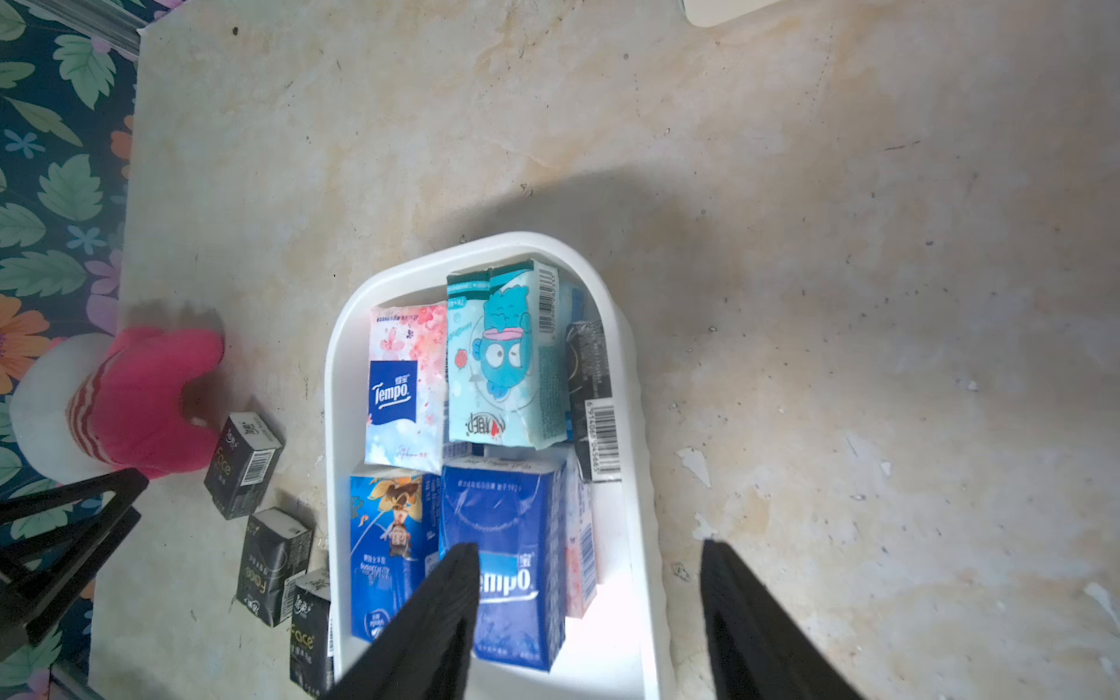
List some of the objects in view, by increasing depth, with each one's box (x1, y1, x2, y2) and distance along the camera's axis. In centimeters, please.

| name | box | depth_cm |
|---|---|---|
| blue tissue pack | [439, 457, 566, 671] | 15.9 |
| blue tissue pack | [447, 259, 567, 449] | 16.1 |
| blue tissue pack | [350, 469, 440, 642] | 17.9 |
| pink floral tissue pack | [365, 302, 447, 474] | 18.3 |
| white plastic bin | [325, 232, 675, 700] | 20.3 |

